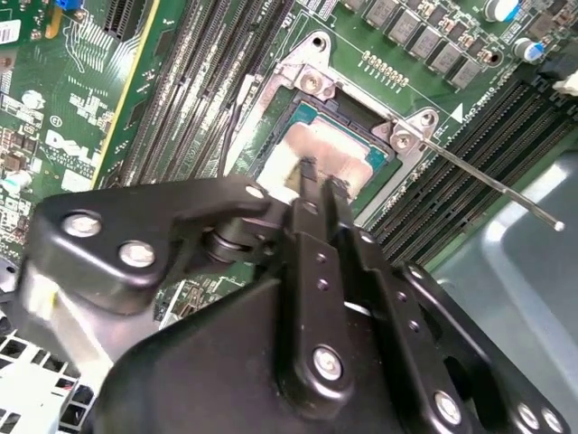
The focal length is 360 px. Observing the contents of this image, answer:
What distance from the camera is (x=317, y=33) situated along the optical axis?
135 millimetres

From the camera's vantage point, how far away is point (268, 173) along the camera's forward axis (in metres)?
0.160

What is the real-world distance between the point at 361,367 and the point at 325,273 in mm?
22

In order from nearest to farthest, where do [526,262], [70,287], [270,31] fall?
[70,287] < [270,31] < [526,262]

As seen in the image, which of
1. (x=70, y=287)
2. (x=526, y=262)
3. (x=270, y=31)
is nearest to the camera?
(x=70, y=287)

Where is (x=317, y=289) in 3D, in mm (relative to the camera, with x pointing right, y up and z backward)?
(7, -16, -79)

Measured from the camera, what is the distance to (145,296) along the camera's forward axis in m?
0.067

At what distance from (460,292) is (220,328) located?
150 millimetres

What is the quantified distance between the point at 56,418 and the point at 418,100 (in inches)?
10.57

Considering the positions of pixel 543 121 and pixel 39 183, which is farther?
pixel 39 183

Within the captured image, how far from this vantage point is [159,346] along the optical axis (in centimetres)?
5.7

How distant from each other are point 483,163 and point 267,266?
0.115 meters

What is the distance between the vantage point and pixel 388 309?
8.7cm

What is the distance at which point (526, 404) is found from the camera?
82mm

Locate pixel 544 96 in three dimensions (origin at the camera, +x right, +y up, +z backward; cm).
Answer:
(10.0, 4.6, -13.8)

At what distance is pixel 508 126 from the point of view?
149 millimetres

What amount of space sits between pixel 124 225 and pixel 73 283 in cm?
1.4

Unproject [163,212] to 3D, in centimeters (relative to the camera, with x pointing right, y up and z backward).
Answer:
(-2.9, 0.1, -8.3)

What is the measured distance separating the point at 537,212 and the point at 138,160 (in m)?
0.153

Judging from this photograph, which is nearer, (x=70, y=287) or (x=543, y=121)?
(x=70, y=287)

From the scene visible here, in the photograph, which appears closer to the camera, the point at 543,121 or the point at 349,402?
the point at 349,402

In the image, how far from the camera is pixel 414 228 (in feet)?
0.594

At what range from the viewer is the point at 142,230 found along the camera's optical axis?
0.243 feet
